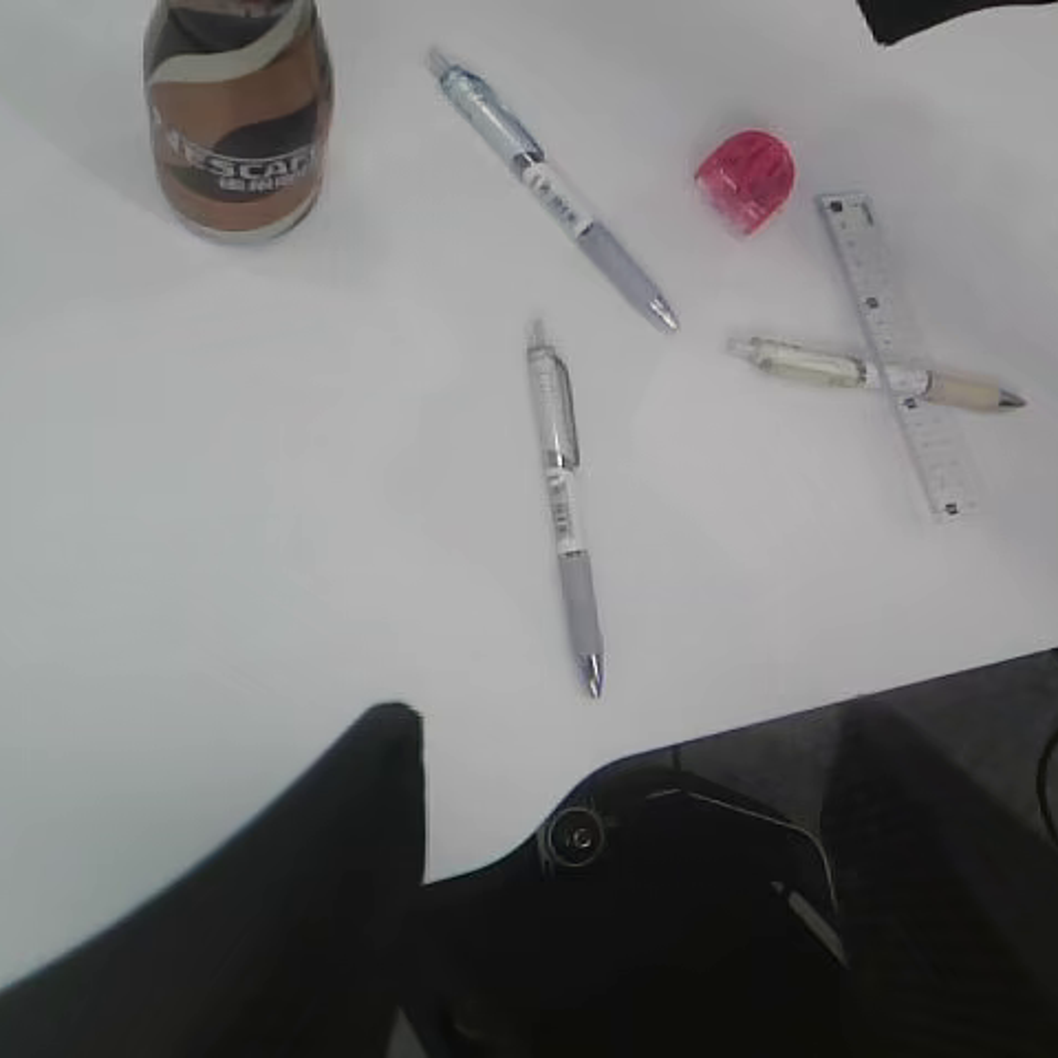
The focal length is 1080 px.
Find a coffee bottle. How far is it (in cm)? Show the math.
Position in the image: (236, 67)
Opposite edges: (150, 121), (329, 121)
Apparent size = 329 - 150 = 179 px
True size: about 5.4 cm
Depth = focal length * true size / apparent size = 1080 * 5.4 / 179 = 32.6 cm
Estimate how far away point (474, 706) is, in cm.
39.7
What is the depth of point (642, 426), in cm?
44.4
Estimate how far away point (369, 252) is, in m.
0.421
